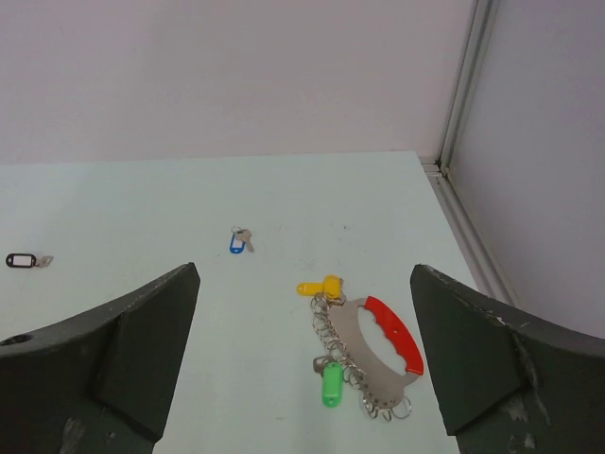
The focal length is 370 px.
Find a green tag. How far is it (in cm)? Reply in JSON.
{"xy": [333, 373], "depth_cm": 41.3}
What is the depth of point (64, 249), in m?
0.570
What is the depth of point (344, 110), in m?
0.706
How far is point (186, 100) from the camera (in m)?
0.689
